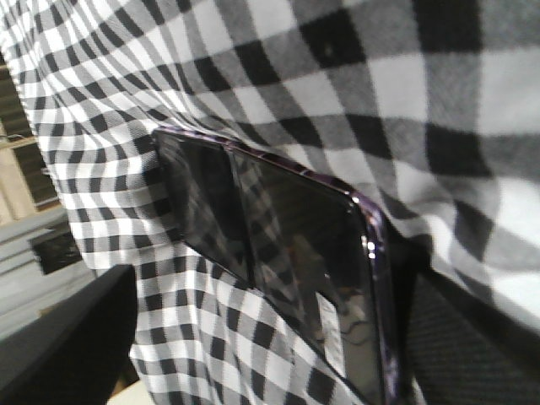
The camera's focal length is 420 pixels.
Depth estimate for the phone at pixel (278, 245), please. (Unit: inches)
6.2 inches.

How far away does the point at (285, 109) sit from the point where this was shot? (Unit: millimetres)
99 millimetres.

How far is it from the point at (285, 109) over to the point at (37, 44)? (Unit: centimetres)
21.1 centimetres.

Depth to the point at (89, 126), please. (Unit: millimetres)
251 millimetres.

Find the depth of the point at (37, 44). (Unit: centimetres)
24.3 centimetres.

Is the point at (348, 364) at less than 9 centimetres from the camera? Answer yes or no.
No.

